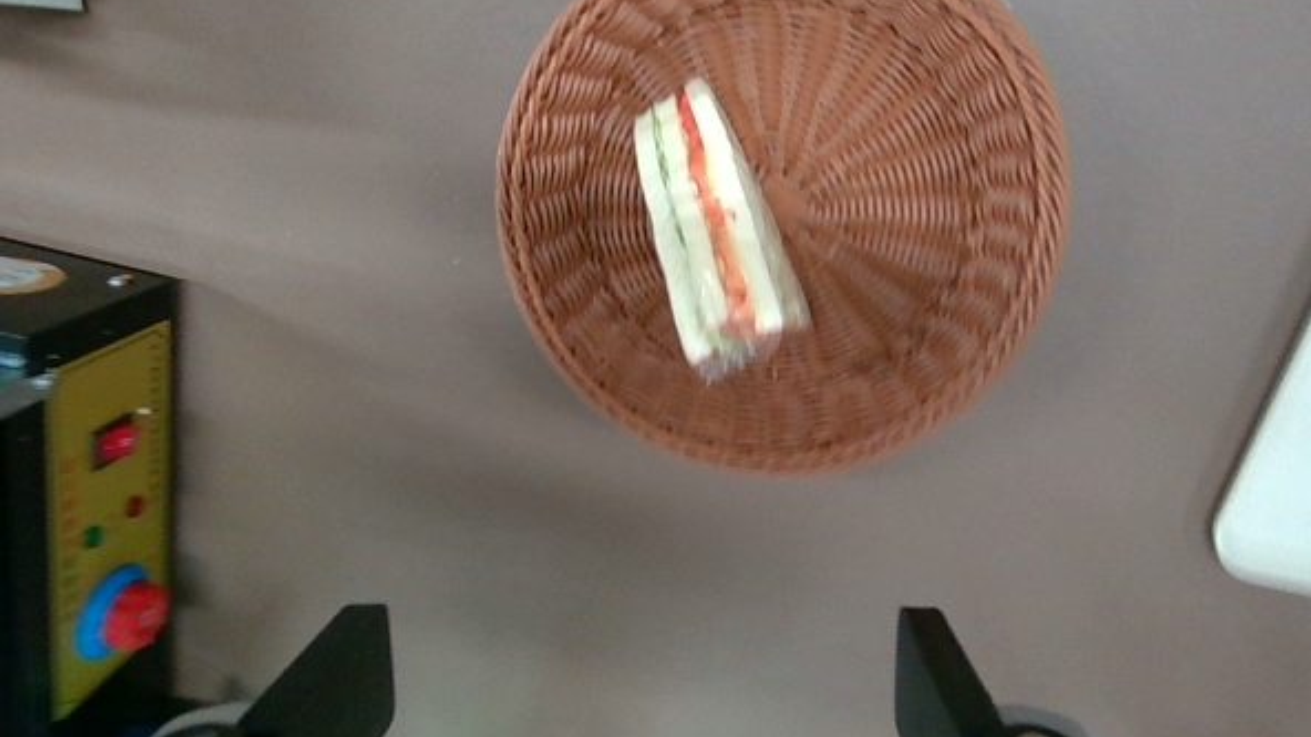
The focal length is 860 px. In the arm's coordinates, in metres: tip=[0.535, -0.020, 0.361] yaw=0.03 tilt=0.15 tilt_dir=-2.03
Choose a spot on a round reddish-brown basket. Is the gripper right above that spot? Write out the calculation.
Round reddish-brown basket: pixel (931, 133)
Spot straight below the gripper: (720, 306)
Gap right in the picture: about 0.107 m
Gap up in the picture: about 0.070 m
Picture right, in the arm's axes = (cos(yaw), sin(yaw)) = (cos(0.03), sin(0.03)) = (1.000, 0.030)
Picture up, in the arm's axes = (-sin(yaw), cos(yaw)) = (-0.030, 1.000)
Move = gap right * picture right + gap up * picture up = 0.107 * (1.000, 0.030) + 0.070 * (-0.030, 1.000) = (0.105, 0.073) m
New position = tip + move = (0.535, -0.020) + (0.105, 0.073) = (0.640, 0.053) m
Distance to move = sqrt(0.105^2 + 0.073^2) = 0.128 m
Lined up (within 0.02 m)? 0.128 >= 0.02, so no
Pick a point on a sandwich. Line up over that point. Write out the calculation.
Sandwich: pixel (716, 233)
Spot straight below the gripper: (720, 306)
Gap right in the picture: about -0.003 m
Gap up in the picture: about 0.029 m
Picture right, in the arm's axes = (cos(yaw), sin(yaw)) = (cos(0.03), sin(0.03)) = (1.000, 0.030)
Picture up, in the arm's axes = (-sin(yaw), cos(yaw)) = (-0.030, 1.000)
Move = gap right * picture right + gap up * picture up = -0.003 * (1.000, 0.030) + 0.029 * (-0.030, 1.000) = (-0.004, 0.029) m
New position = tip + move = (0.535, -0.020) + (-0.004, 0.029) = (0.531, 0.009) m
Distance to move = sqrt((-0.004)^2 + 0.029^2) = 0.029 m
Lined up to begin with (within 0.02 m)? 0.029 >= 0.02, so no
